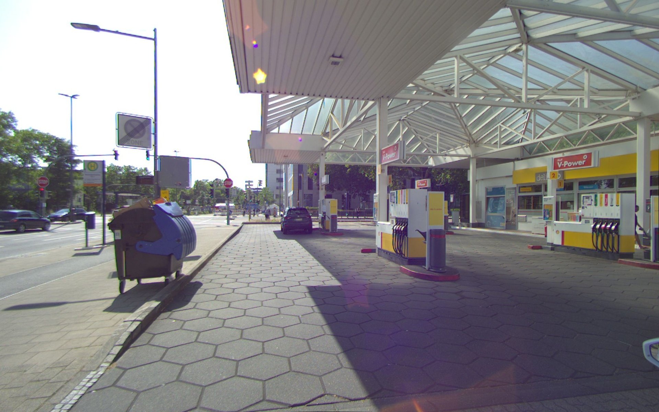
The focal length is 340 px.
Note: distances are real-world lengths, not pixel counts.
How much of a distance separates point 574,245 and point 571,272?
4.41m

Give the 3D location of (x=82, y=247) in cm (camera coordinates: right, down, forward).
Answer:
(-875, 131, 1188)

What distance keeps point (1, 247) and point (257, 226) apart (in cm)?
1246

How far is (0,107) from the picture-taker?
59.4 m

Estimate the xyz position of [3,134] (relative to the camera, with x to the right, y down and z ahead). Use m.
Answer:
(-53.33, -11.55, 54.81)

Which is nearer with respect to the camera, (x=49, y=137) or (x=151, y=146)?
(x=151, y=146)

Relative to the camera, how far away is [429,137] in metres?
26.7

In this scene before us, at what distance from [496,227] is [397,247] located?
48.6ft

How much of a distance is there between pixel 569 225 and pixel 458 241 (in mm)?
3707

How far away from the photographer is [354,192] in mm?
77766

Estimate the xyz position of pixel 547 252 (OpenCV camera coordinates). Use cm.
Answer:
(688, 134, 1076)

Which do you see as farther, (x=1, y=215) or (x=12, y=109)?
(x=12, y=109)

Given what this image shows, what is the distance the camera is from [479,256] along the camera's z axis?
9.89m

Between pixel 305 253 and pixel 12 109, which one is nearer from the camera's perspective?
pixel 305 253

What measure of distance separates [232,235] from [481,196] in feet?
58.7

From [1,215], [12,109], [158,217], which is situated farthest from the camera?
[12,109]

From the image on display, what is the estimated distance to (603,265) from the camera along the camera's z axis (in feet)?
27.6

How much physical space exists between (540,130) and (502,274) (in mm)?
14413

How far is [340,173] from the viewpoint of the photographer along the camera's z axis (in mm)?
70498

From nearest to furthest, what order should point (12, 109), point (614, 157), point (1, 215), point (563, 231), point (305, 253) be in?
point (305, 253) → point (563, 231) → point (614, 157) → point (1, 215) → point (12, 109)

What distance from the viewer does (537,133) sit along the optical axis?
18.5 m

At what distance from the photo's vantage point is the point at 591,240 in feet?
35.4

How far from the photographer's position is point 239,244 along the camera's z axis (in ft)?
38.6
